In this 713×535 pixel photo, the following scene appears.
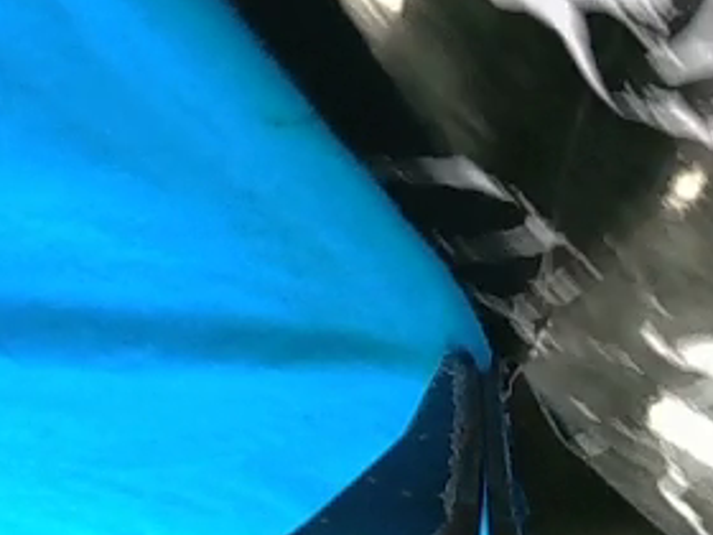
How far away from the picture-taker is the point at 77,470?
0.614 feet

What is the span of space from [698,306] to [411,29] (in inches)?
2.26

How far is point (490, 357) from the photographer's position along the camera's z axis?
0.150 meters

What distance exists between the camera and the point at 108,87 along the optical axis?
0.126m

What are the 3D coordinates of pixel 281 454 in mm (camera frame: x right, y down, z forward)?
(-12, 32, 173)

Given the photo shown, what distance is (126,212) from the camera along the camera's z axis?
0.459ft

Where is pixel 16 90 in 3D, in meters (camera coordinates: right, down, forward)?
(-0.041, -0.022, 0.129)

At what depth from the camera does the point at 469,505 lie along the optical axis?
9.2cm

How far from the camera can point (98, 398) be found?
0.171m

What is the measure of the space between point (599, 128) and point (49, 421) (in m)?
0.109

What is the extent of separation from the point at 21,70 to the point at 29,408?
70 millimetres

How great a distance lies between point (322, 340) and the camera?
0.496ft

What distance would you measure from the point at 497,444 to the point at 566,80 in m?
0.043

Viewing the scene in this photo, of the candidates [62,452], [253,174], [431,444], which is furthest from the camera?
[62,452]

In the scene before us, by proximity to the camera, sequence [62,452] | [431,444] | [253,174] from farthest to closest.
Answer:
[62,452] → [253,174] → [431,444]

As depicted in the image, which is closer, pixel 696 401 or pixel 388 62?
pixel 388 62

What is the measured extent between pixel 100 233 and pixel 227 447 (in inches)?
1.92

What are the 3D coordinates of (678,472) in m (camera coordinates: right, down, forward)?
(0.054, 0.034, 0.162)

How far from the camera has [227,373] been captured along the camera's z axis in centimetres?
16.0

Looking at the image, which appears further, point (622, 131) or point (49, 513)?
point (49, 513)

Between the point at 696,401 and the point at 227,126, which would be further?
the point at 696,401

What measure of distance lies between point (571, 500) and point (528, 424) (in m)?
0.024

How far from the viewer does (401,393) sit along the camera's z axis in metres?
0.157
